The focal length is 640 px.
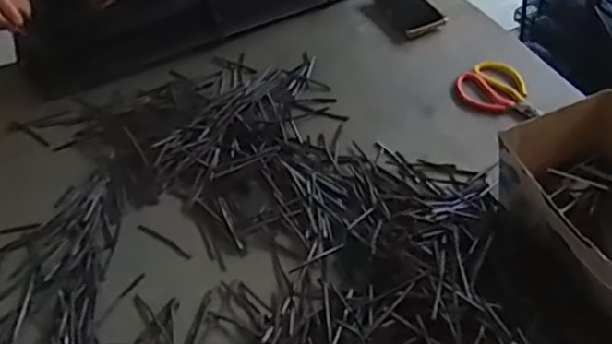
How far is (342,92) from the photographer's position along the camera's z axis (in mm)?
994

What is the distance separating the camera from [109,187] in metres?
0.933

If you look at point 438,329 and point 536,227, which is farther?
point 536,227

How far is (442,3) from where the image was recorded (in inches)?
43.73

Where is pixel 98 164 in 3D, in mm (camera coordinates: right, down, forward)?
(-297, -12, 964)

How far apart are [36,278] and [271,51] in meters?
0.518

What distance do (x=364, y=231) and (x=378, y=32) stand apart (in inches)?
17.29

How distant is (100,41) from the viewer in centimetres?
116.0

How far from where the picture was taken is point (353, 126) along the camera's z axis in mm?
941

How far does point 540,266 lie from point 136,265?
1.599 ft

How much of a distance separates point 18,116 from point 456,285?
2.521 ft

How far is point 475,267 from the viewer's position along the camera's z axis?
2.158 feet

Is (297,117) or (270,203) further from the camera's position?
(297,117)

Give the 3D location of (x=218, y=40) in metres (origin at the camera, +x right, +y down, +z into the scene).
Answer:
(-0.160, -0.246, 1.194)

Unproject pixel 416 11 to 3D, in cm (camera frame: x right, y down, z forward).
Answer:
(19.7, -28.6, 110.1)

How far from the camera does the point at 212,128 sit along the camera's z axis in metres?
0.966

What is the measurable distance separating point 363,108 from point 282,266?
11.63 inches

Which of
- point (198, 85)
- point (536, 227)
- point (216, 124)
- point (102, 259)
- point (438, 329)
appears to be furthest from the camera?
point (198, 85)

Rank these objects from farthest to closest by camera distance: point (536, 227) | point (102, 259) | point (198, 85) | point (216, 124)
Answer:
point (198, 85)
point (216, 124)
point (102, 259)
point (536, 227)

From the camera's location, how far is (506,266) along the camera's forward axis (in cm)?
67.1

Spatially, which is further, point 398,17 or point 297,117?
point 398,17

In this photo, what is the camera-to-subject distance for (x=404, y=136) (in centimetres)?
91.8

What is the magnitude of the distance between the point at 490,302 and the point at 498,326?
0.026 meters
